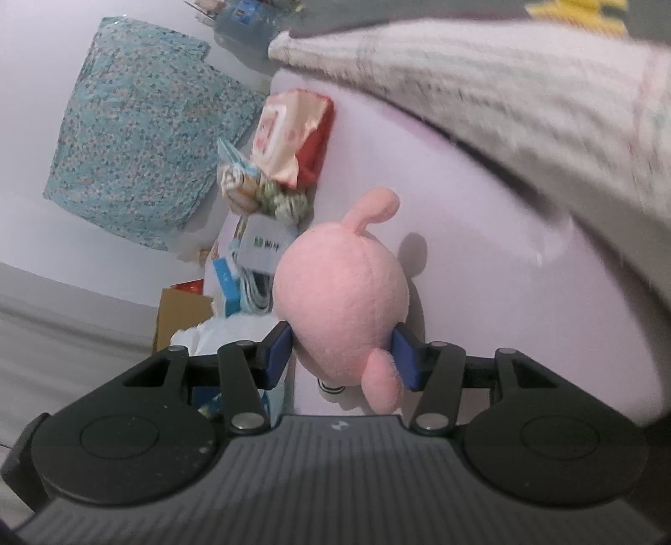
For this image, determine the depth of the teal patterned pillow. Use a full sentence. In this image, the depth of the teal patterned pillow is roughly 136 cm.
how far the point at column 89, row 237 from the point at column 436, row 349
Use a full sentence. In the real scene, the point at column 89, row 237 and the point at column 436, row 349 are separated by 215 cm, point to point.
Determine whether the plush is positioned farther from the camera than the point at column 219, row 115. no
